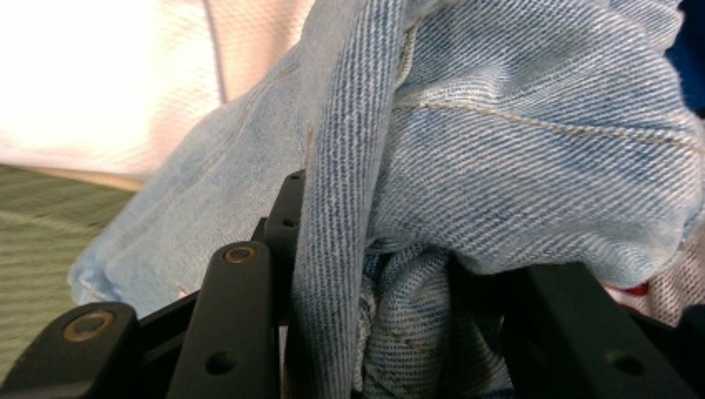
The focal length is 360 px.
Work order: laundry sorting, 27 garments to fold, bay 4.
I'm trying to tell which is farther from the camera, pixel (546, 220) or pixel (107, 206).
Pixel (107, 206).
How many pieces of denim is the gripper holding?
It appears to be holding one piece of denim.
Checking: how far is the denim at pixel (499, 167) from pixel (584, 167)? (Unit: millimetres)
About 14mm.
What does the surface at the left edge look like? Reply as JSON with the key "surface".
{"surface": "green, with faint streaks"}
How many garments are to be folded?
27 garments
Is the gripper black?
Yes, the gripper is black.
